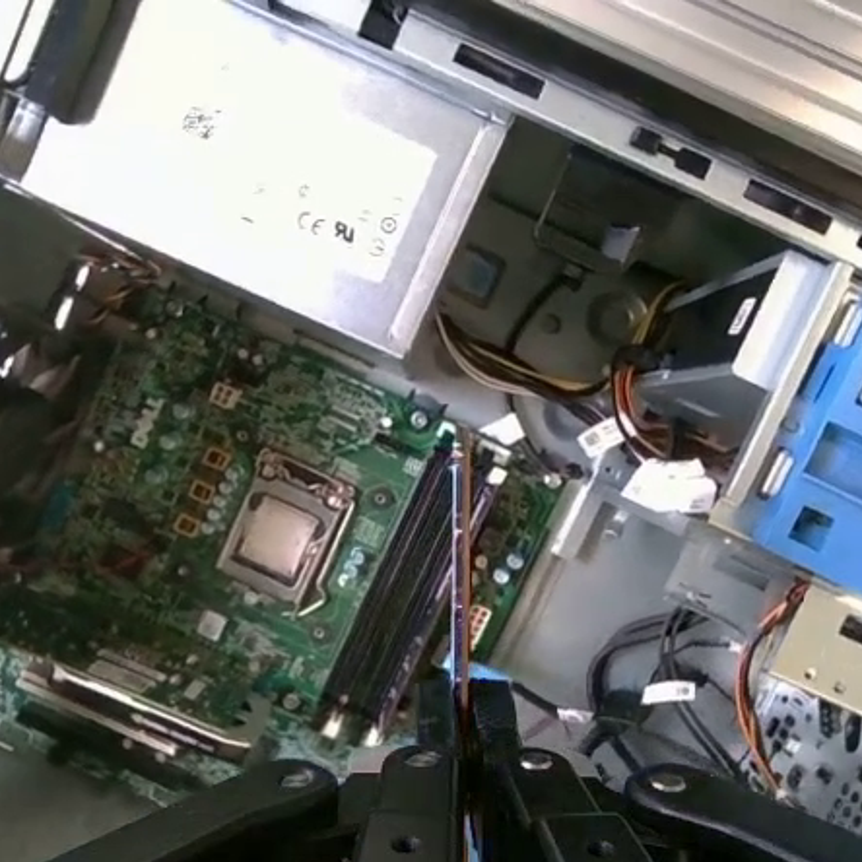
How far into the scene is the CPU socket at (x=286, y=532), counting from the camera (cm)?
37.9

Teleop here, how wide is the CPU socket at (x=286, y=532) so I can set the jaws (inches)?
2.0

